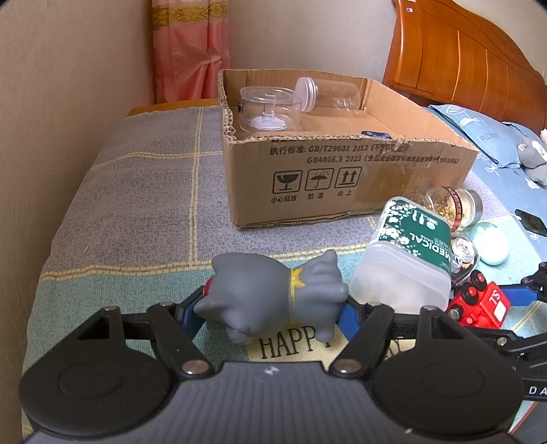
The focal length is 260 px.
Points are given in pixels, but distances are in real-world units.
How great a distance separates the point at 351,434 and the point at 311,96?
370mm

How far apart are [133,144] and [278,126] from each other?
183mm

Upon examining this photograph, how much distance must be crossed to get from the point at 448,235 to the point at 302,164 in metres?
0.120

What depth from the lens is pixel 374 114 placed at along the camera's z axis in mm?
377

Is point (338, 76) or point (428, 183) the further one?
point (338, 76)

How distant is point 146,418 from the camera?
0.124ft

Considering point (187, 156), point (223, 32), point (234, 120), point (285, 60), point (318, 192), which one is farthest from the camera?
point (285, 60)

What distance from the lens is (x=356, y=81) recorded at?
0.368 metres

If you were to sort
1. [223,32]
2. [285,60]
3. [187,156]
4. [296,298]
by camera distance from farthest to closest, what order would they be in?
[285,60]
[223,32]
[187,156]
[296,298]

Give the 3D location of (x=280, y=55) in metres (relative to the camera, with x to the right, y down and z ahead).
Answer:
(0.031, -0.689, 0.907)

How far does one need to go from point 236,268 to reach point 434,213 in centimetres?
15.9

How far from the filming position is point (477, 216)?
0.670ft

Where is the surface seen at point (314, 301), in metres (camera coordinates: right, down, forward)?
(0.020, 0.038, 0.119)

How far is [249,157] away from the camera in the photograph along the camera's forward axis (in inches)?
6.12

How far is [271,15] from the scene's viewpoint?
77.6cm

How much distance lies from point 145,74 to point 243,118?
0.513 metres

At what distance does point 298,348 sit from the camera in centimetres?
14.0

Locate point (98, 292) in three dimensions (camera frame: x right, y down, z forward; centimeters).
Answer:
(-12.3, 4.9, 14.6)

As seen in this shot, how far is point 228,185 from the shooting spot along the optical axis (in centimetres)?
17.8

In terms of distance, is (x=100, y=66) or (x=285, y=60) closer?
(x=100, y=66)

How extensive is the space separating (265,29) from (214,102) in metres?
0.704

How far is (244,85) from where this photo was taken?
1.108 feet

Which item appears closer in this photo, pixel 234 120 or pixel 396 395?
pixel 396 395
